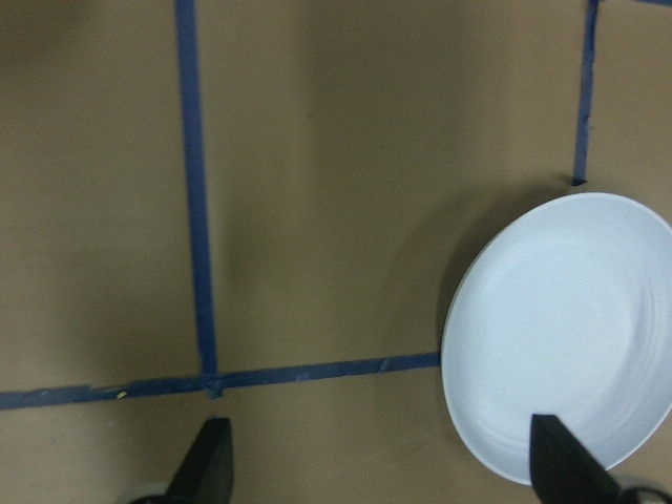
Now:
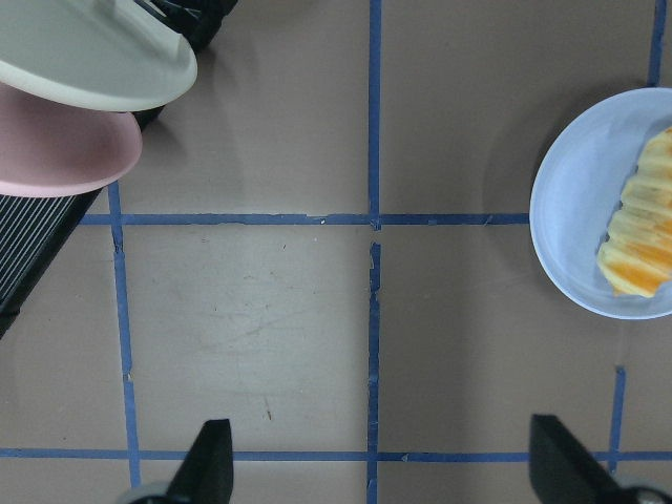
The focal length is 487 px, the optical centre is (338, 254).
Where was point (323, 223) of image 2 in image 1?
[123, 396]
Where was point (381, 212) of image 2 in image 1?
[221, 370]
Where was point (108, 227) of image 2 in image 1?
out of view
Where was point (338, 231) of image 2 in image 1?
[150, 406]
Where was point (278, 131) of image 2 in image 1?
[30, 250]
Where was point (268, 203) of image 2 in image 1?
[16, 372]
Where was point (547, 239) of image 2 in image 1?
[460, 389]
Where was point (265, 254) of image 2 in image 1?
[15, 459]
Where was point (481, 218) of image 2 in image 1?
[372, 365]
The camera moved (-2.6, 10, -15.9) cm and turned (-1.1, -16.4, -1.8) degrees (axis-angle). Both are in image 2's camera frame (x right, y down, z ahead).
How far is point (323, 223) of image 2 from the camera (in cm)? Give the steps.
Match in image 1: (123, 396)
Lens distortion: small
With the camera's turn undone = (123, 396) rotated by (1.1, 16.4, 1.8) degrees = (271, 371)
Disparity in y = 371 − 223 = 148 px
Pixels from centre = 371 − 254 = 117 px
Depth = (focal length × move down − pixels from centre × move ahead) / disparity = (487 × 10 − 117 × (-15.9)) / 148 = (4870 − (-1860.3)) / 148 = 6730.3 / 148 = 45.5 cm
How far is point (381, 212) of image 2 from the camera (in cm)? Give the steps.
Match in image 1: (221, 370)
Lens distortion: small
With the camera's turn undone = (221, 370) rotated by (1.1, 16.4, 1.8) degrees = (359, 356)
Disparity in y = 356 − 212 = 144 px
Pixels from centre = 356 − 254 = 102 px
Depth = (focal length × move down − pixels from centre × move ahead) / disparity = (487 × 10 − 102 × (-15.9)) / 144 = (4870 − (-1621.8)) / 144 = 6491.8 / 144 = 45.1 cm
